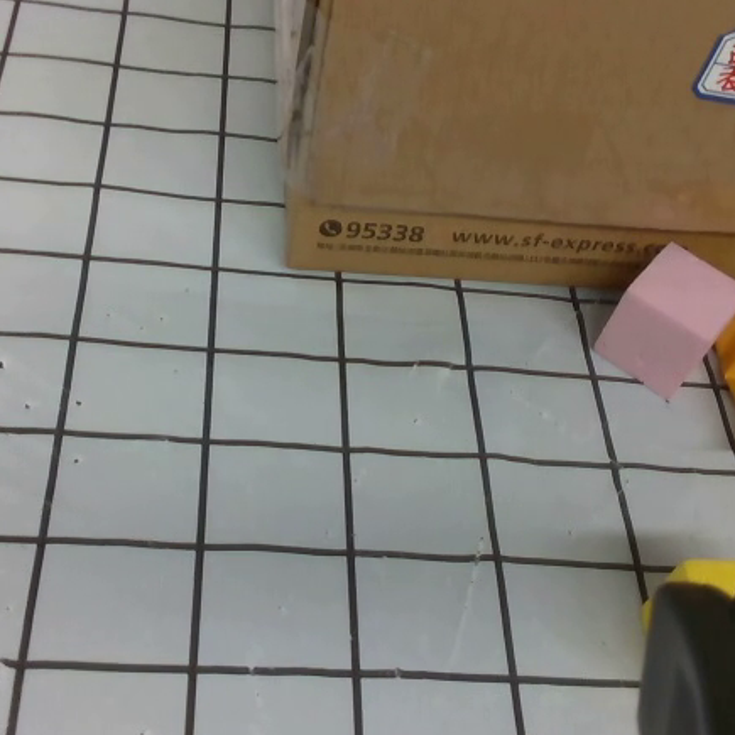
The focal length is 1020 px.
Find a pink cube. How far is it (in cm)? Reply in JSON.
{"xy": [669, 316], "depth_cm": 36.6}
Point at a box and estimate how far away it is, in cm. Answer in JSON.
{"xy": [512, 130], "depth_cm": 34.0}
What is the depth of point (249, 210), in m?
0.419
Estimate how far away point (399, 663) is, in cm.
31.0
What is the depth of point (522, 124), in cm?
33.9
